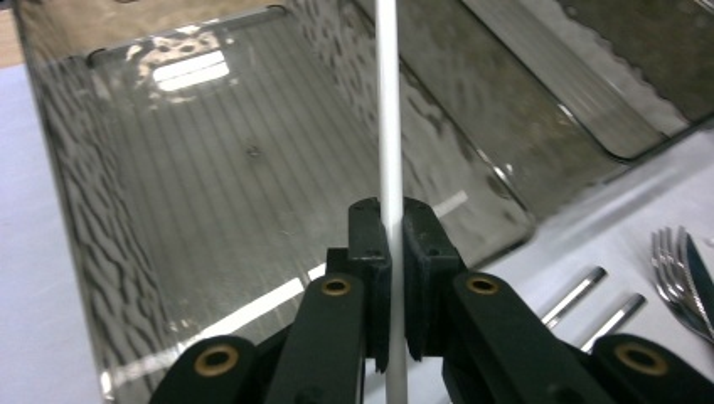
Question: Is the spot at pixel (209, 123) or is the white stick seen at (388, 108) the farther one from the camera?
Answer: The spot at pixel (209, 123).

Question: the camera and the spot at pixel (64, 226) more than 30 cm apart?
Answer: No.

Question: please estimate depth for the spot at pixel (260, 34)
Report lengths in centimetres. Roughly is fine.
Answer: 28 cm.

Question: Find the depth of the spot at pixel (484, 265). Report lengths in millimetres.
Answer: 133 mm.

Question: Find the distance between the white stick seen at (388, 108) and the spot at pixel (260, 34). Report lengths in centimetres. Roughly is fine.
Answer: 23 cm.

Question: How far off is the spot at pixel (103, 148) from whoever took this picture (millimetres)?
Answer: 198 mm.

